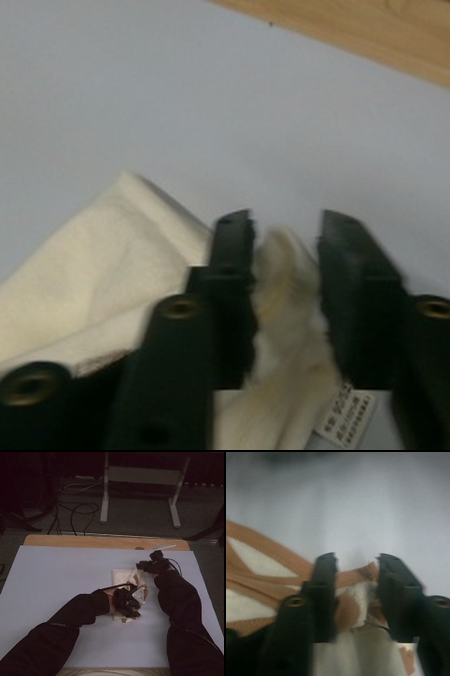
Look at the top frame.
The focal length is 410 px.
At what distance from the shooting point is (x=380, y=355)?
72 millimetres

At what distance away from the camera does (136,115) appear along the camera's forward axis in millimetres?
220

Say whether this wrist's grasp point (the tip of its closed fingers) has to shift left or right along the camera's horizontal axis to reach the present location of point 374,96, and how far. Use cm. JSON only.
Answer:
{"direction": "right", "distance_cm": 5.9}

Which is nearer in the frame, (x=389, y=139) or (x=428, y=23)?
(x=389, y=139)

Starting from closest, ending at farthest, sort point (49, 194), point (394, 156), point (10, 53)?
1. point (394, 156)
2. point (49, 194)
3. point (10, 53)

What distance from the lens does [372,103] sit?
0.194 m

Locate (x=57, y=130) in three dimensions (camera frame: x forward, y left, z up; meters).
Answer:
(0.226, 0.091, 0.052)

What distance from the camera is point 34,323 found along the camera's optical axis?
6.31 inches

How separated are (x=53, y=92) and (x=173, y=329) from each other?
0.220 metres

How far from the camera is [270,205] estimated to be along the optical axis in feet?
0.569

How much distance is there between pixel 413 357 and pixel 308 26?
0.855 feet

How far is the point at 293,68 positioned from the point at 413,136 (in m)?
0.075

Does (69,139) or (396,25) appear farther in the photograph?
(396,25)

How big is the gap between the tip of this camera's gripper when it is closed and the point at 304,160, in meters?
0.082

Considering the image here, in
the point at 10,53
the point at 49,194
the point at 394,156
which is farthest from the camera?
the point at 10,53

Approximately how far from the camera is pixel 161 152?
20.2 cm

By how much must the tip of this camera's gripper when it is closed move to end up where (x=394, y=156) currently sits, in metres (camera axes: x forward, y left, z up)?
(0.064, -0.060, 0.037)

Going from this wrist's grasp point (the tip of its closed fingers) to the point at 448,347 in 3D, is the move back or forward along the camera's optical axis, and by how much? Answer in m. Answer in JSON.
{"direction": "back", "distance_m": 0.051}

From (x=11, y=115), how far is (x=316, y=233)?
7.45 inches

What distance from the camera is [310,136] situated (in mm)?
189

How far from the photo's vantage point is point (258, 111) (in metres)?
0.204

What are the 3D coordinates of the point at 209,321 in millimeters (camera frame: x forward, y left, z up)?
(69, 3, -16)

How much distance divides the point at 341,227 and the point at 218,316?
36 millimetres

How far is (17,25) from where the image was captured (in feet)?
0.975

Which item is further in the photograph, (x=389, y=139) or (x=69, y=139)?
(x=69, y=139)

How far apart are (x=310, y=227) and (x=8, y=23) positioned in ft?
0.914

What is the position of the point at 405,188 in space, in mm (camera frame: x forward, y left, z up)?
(166, -76, 15)
